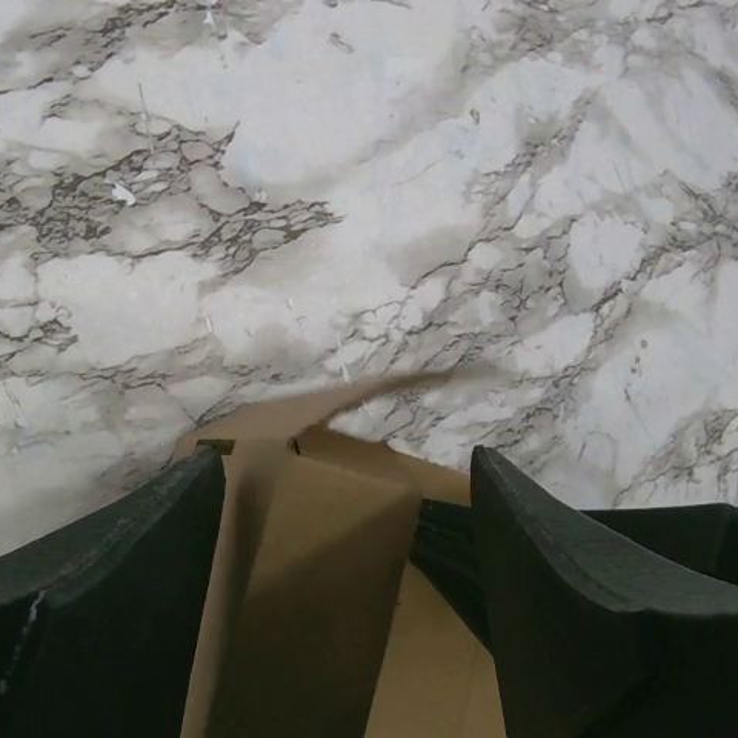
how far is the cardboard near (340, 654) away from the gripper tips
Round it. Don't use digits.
Two inches

